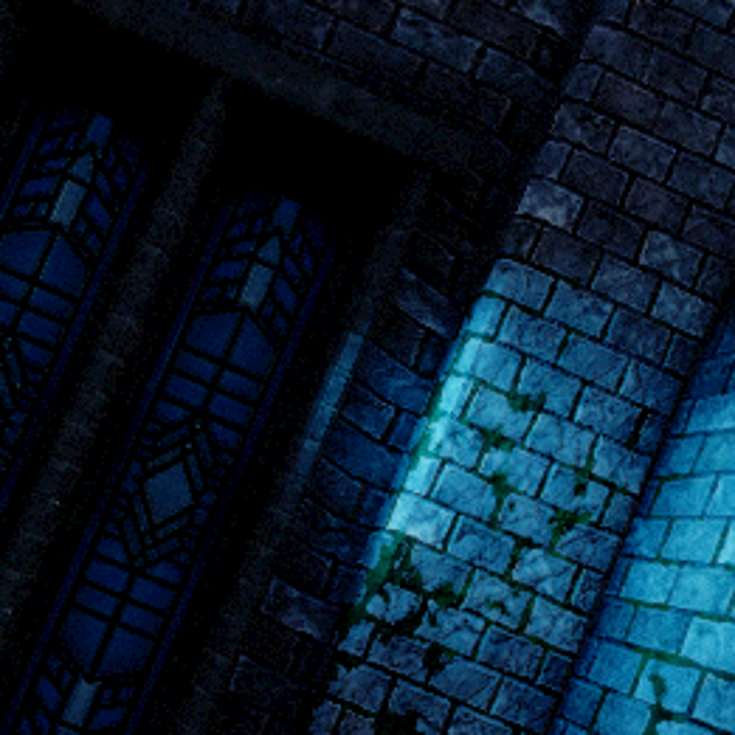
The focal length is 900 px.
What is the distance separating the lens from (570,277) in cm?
419

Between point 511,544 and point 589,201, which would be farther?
point 589,201

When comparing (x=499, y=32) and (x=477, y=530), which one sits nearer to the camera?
(x=477, y=530)

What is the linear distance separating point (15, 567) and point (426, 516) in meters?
1.78

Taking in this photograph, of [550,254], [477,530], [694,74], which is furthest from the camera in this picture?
[694,74]

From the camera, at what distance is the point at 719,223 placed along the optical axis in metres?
4.39

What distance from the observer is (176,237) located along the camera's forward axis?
409 cm

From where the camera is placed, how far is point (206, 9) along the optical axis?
4.31 m

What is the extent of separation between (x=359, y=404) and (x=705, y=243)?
165 centimetres

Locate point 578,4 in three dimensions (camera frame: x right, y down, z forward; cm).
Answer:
(93, -165, 473)

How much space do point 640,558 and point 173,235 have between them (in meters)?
2.50

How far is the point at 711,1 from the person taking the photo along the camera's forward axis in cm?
454

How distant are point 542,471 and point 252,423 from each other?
1.38 metres

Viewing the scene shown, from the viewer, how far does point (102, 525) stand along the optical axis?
4158 mm

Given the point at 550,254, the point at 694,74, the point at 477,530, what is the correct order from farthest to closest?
1. the point at 694,74
2. the point at 550,254
3. the point at 477,530

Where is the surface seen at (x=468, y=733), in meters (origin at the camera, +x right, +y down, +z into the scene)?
(0.42, 1.57, 3.77)

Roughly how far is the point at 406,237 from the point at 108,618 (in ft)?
7.39

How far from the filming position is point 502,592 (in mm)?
3899

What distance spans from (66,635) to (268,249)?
84.2 inches

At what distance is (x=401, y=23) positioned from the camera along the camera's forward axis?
451 centimetres

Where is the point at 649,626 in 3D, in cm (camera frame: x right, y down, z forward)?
(112, 108, 377)

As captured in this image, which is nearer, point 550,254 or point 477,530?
point 477,530

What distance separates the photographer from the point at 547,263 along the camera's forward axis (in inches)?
165
